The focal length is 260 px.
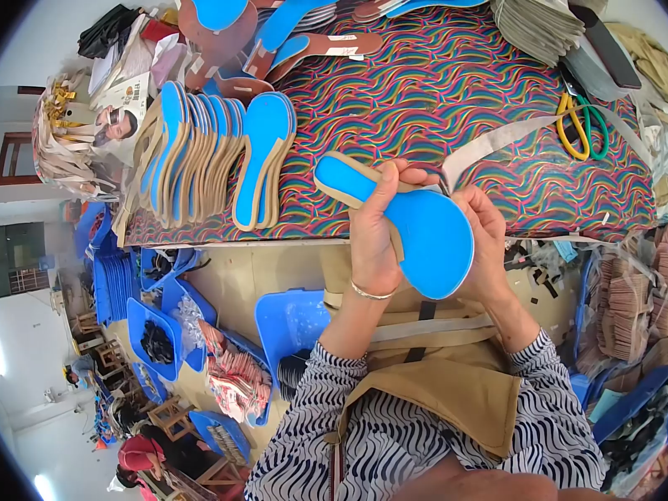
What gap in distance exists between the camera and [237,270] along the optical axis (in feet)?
4.476

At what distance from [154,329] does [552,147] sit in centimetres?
209.7

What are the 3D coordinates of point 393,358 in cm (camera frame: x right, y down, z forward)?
(9.3, 17.3, 37.7)

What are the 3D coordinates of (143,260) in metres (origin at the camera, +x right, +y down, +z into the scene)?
(-1.169, 0.065, 1.250)

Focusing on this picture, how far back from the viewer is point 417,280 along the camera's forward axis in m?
0.228

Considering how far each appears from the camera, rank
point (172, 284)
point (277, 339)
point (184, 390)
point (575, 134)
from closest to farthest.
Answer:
point (575, 134) < point (277, 339) < point (172, 284) < point (184, 390)

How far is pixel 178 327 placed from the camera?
1344 millimetres

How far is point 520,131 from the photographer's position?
0.249 metres

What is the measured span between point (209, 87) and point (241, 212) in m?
0.269

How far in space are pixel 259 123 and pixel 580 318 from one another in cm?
113.4

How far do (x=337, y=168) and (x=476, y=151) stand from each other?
7.20 inches

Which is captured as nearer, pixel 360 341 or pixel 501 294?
pixel 501 294

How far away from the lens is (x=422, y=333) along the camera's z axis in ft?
1.279

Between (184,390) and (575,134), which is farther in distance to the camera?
(184,390)

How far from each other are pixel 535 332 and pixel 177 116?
59.2cm

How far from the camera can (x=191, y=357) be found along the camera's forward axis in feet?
4.792

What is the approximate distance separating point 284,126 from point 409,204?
225mm

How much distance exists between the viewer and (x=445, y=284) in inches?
7.82

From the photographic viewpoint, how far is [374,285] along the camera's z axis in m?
0.266

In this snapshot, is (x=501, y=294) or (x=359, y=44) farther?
(x=359, y=44)

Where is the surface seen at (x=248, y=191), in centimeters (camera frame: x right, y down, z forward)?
(-13.7, -9.4, 38.5)

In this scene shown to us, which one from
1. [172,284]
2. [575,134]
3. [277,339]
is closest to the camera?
[575,134]

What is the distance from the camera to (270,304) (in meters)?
1.159
